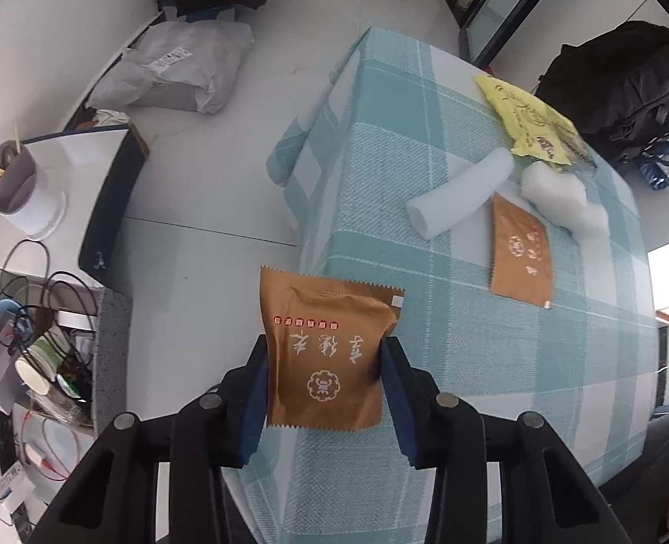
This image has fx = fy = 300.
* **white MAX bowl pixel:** not in this picture
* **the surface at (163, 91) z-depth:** 508 millimeters
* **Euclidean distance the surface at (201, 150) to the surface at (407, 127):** 571 millimeters
